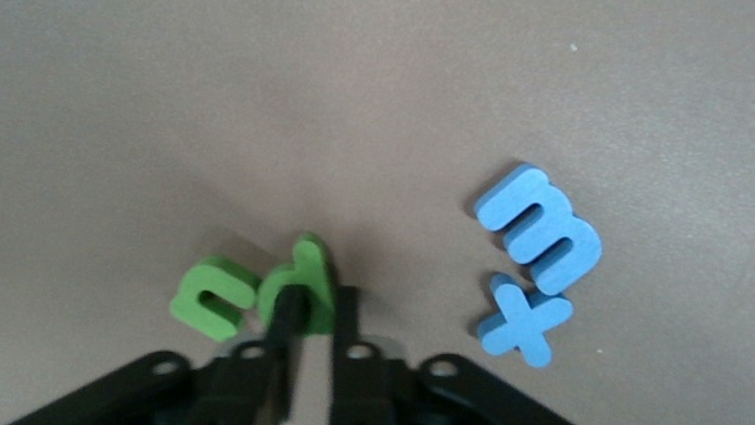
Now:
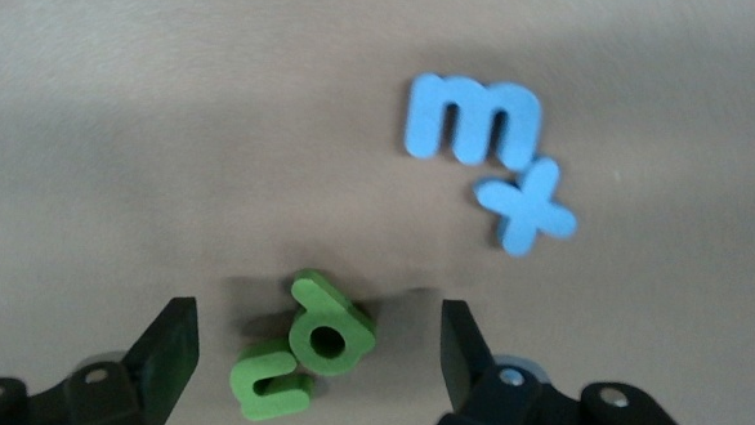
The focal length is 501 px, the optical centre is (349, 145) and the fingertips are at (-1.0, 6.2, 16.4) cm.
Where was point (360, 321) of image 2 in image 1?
[329, 309]
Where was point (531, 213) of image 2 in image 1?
[523, 330]
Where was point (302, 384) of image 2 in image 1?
[236, 322]
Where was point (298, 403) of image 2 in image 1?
[220, 333]
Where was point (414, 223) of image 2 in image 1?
[428, 266]
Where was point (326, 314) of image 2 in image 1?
[309, 284]
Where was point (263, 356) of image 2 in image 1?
[231, 277]
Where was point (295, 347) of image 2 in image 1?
[263, 292]
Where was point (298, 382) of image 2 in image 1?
[235, 318]
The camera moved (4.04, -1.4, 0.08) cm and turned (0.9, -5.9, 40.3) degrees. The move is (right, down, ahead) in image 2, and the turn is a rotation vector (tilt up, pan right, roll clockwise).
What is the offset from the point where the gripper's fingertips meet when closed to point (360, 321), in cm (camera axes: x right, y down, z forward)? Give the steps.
Match in image 1: (329, 309)
Lens distortion: small
With the camera's turn undone = (329, 309) rotated by (-0.9, 5.9, -40.3) degrees = (492, 275)
Shift in x = 492 - 360 = 132 px
Pixels from centre = 492 - 349 = 143 px
Depth = (focal length * move right - pixels from centre * move ahead) / shift = (501 * 4.04 - 143 * 0.08) / 132 = (2024.04 - 11.44) / 132 = 2012.6 / 132 = 15.2 cm
Right of the camera = (x - centre x) * depth / focal length = (360 - 349) * 15.2 / 501 = 0.3 cm
Down from the camera = (y - centre y) * depth / focal length = (321 - 145) * 15.2 / 501 = 5.3 cm
From the fingertips = (right, down, depth) - fingertips = (0.3, 5.3, 15.2) - (-1.0, 6.2, 16.4) = (1.3, -0.9, -1.2) cm
Would closing now pinch that exact spot? yes
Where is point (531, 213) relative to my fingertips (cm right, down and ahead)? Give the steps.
Match in image 1: (523, 330)
Lens distortion: small
With the camera's turn undone = (523, 330) rotated by (-0.9, 5.9, -40.3) degrees = (667, 165)
Shift in x = 667 - 531 = 136 px
Pixels from centre = 667 - 349 = 318 px
Depth = (focal length * move right - pixels from centre * move ahead) / shift = (501 * 4.04 - 318 * 0.08) / 136 = (2024.04 - 25.44) / 136 = 1998.6 / 136 = 14.7 cm
Right of the camera = (x - centre x) * depth / focal length = (531 - 349) * 14.7 / 501 = 5.3 cm
Down from the camera = (y - centre y) * depth / focal length = (213 - 145) * 14.7 / 501 = 2.0 cm
From the fingertips = (right, down, depth) - fingertips = (5.3, 2.0, 14.7) - (-1.0, 6.2, 16.4) = (6.3, -4.2, -1.7) cm
Would closing now pinch that exact spot? no
